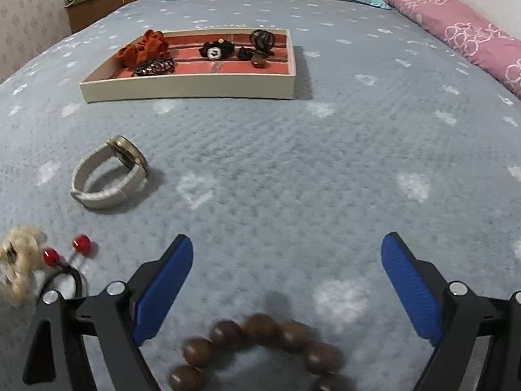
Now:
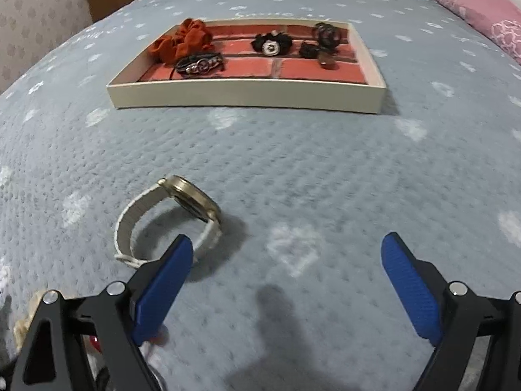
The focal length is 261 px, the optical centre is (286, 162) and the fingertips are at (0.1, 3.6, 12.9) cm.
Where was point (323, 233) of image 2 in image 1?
[221, 180]
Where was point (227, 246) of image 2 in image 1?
[149, 188]
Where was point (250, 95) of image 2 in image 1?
[186, 88]
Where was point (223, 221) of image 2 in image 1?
[149, 171]
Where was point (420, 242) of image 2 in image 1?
[305, 190]
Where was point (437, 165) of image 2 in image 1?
[337, 135]
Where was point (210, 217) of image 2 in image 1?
[136, 163]
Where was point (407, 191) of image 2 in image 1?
[301, 153]
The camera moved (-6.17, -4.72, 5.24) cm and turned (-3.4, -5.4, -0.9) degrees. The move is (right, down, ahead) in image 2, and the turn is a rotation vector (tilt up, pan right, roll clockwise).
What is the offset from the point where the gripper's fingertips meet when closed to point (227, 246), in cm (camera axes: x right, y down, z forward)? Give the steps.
In image 1: (149, 188)
Lens distortion: significant, but it mostly cancels in the depth
With the camera's turn undone = (149, 188) rotated by (3.4, 5.4, 0.9) degrees = (179, 170)
Disparity in y = 170 - 246 = -76 px
Pixels from centre = 170 - 162 = 8 px
Depth = (focal length * move down - pixels from centre * move ahead) / disparity = (261 * (-4.72) - 8 * 5.24) / (-76) = (-1231.92 - 41.92) / (-76) = -1273.84 / (-76) = 16.8 cm
Right of the camera ~ -3.9 cm
Down from the camera ~ 5.7 cm
From the fingertips = (right, down, depth) - fingertips = (-3.9, 5.7, 16.8) - (0.1, 3.6, 12.9) = (-4.0, 2.1, 3.9) cm
Between the fingers? no
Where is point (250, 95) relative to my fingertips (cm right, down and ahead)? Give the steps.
In image 1: (186, 88)
Lens distortion: too large to triangulate
Depth by eye ~ 26.4 cm
Right of the camera ~ -3.7 cm
Down from the camera ~ -7.0 cm
From the fingertips = (right, down, depth) - fingertips = (-3.7, -7.0, 26.4) - (0.1, 3.6, 12.9) = (-3.8, -10.6, 13.5) cm
Between the fingers? no
